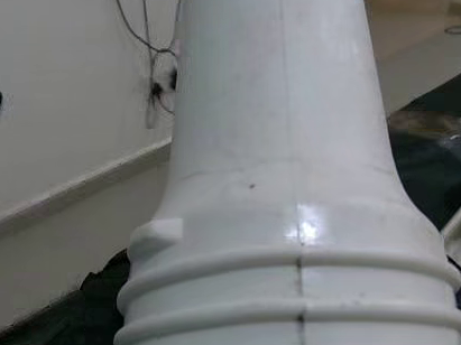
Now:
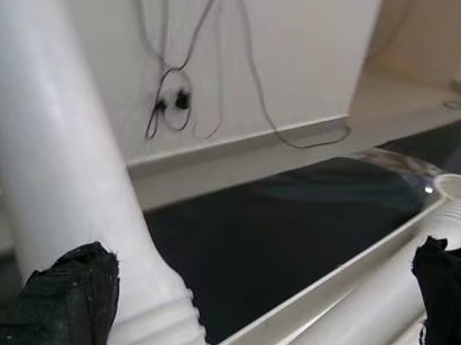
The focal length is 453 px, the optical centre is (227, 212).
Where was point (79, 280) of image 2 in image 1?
on the gripper
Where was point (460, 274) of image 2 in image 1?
on the gripper
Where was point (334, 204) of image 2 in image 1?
hidden
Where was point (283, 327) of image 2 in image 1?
out of view
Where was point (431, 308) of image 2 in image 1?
on the gripper
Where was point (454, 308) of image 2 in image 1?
on the gripper
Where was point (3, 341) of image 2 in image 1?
on the gripper
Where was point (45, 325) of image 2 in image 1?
on the gripper
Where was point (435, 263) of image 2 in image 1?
on the gripper
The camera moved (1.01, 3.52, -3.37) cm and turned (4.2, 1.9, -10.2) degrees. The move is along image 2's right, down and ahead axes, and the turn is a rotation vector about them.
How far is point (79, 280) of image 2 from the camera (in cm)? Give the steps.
Same point in image 1: it moves with the camera, so can't triangulate
Depth by eye: about 8.3 cm
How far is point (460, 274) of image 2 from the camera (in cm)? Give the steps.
Same point in image 1: it moves with the camera, so can't triangulate
Depth by eye: about 8.6 cm
